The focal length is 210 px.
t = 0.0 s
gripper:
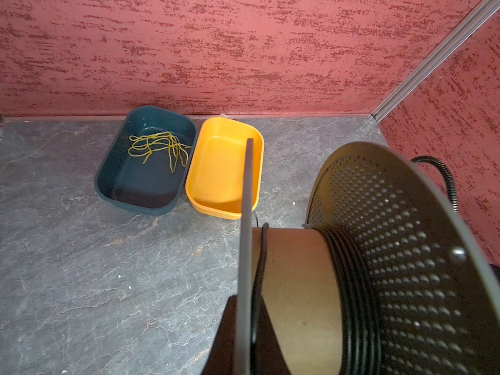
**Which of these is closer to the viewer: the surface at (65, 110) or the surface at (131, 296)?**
the surface at (131, 296)

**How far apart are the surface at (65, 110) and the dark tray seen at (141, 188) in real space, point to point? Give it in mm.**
287 millimeters

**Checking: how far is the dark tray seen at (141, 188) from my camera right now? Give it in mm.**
479 millimeters

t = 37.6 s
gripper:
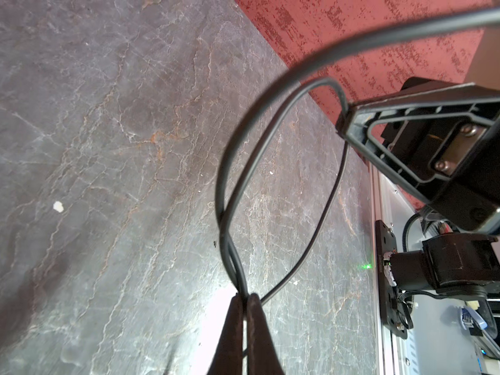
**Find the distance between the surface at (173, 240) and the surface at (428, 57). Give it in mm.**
568 millimeters

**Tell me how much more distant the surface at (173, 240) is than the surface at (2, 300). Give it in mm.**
71 millimeters

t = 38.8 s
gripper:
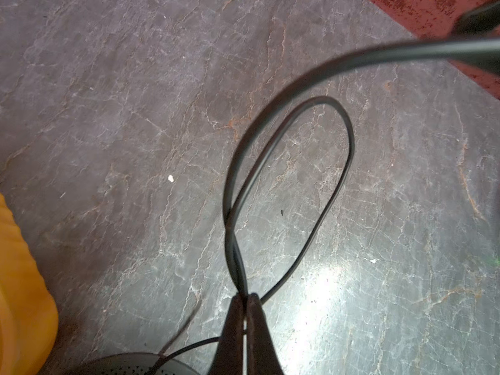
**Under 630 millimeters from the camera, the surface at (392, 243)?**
yes

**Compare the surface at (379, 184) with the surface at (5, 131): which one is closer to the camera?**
the surface at (5, 131)

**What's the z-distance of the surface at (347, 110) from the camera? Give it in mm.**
303 millimeters

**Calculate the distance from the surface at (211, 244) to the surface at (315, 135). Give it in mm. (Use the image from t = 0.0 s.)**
473 millimeters

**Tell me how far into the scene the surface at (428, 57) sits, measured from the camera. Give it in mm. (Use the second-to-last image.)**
430 millimeters

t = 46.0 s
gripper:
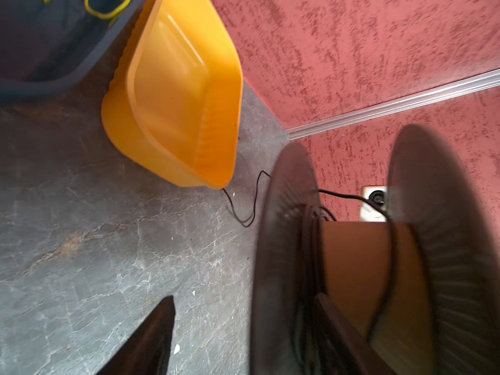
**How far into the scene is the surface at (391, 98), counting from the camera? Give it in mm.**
725 millimeters

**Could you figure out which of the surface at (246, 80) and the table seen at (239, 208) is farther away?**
the surface at (246, 80)

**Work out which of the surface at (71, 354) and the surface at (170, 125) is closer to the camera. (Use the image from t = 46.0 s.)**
the surface at (71, 354)

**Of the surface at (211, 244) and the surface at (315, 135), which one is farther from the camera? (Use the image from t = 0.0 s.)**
the surface at (315, 135)

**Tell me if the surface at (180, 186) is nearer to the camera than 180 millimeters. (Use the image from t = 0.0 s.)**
no

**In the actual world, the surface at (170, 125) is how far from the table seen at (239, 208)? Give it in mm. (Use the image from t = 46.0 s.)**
205 millimeters

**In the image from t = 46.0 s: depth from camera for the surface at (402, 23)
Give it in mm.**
438 millimeters

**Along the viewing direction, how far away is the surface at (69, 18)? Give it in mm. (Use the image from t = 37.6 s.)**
193 millimeters

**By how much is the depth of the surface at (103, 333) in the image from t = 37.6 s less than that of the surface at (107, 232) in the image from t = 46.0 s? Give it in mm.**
58 millimeters

